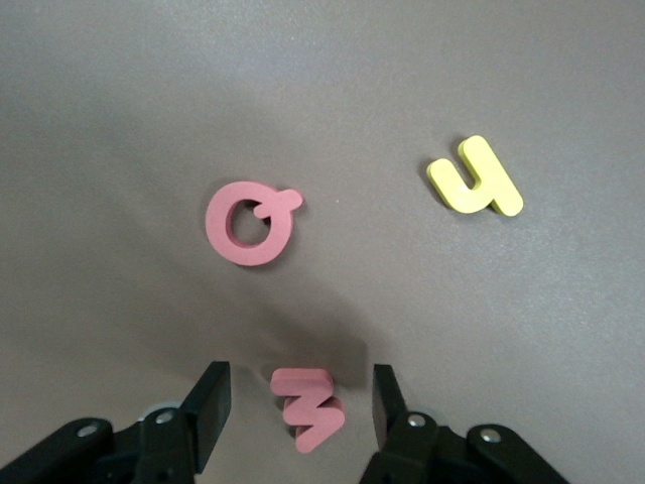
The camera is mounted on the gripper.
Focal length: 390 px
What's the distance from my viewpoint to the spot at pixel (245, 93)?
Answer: The distance from the camera to the spot at pixel (245, 93) comes out to 5.8in.
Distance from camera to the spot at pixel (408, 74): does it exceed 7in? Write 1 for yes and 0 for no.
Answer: 0
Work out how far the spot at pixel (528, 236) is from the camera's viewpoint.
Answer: The spot at pixel (528, 236) sits 6.1in from the camera.
